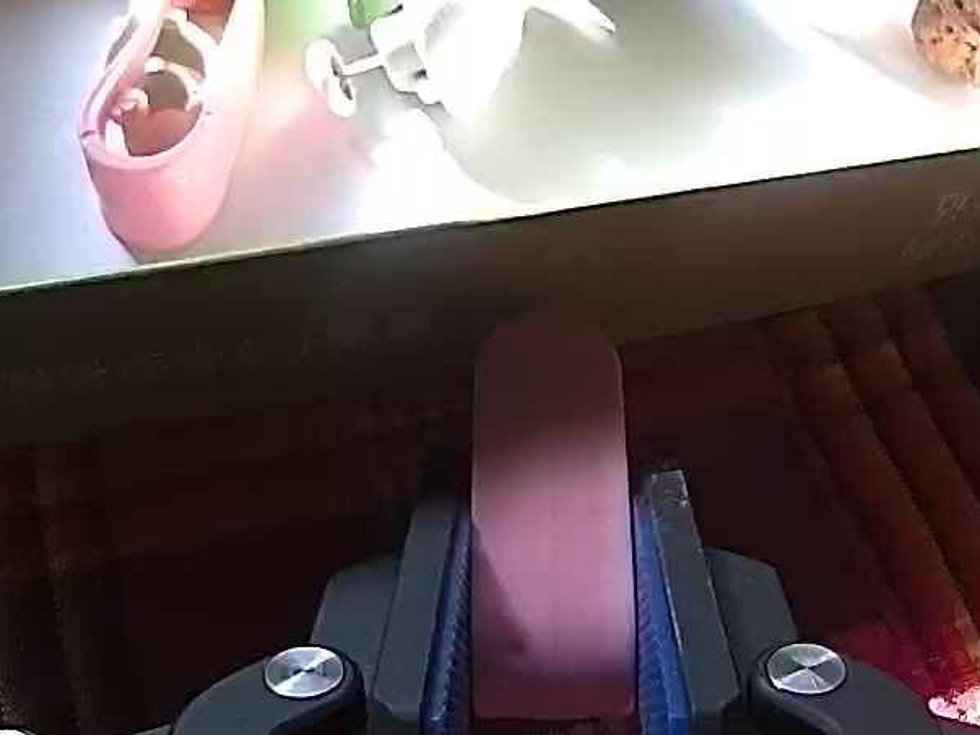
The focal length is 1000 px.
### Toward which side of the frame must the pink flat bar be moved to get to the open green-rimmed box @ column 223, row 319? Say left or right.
left

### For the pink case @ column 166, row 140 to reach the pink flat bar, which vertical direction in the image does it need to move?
down

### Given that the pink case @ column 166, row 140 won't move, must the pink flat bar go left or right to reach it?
left

